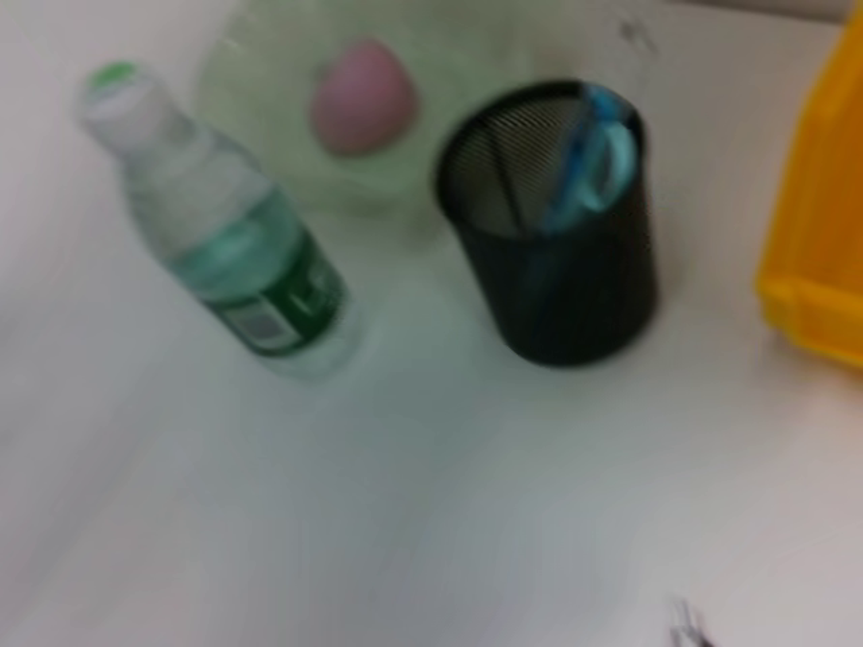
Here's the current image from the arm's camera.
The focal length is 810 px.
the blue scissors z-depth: 12.6 inches.
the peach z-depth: 18.0 inches.
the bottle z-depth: 13.0 inches.
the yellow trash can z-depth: 13.1 inches.
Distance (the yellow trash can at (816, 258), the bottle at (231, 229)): 9.3 inches.
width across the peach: 2.6 inches.
